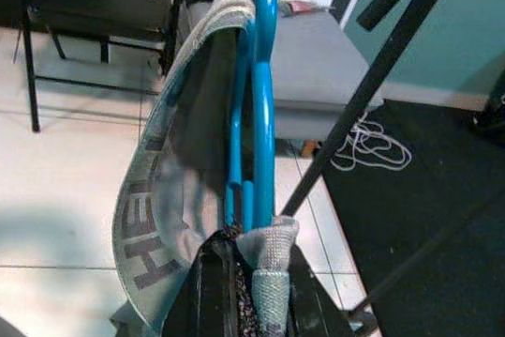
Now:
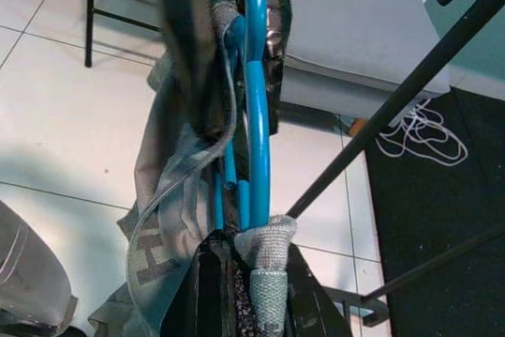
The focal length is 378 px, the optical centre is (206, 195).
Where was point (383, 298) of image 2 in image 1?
[369, 308]
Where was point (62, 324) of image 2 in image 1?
out of view
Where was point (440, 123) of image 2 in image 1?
[381, 132]
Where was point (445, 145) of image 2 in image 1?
[390, 151]
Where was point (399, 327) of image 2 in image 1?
[390, 334]
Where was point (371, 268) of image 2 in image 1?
[350, 280]
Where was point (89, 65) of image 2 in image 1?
[37, 130]
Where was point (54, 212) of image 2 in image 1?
[21, 287]
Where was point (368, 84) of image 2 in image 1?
[311, 108]
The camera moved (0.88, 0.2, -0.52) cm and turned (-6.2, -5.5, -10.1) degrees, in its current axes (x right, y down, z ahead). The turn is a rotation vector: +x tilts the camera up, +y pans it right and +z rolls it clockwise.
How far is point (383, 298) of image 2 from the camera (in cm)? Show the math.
Match in image 1: (369, 308)
Lens distortion: small
Corrected for the turn = (369, 308) rotated by (6.2, 5.5, 10.1) degrees = (388, 299)
Parallax in x = 388 - 383 = 5 px, too small to triangulate
Depth by eye ≈ 97.3 cm
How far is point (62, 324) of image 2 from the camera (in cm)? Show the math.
Match in image 1: out of view, so can't triangulate
Depth by eye ≈ 53.3 cm
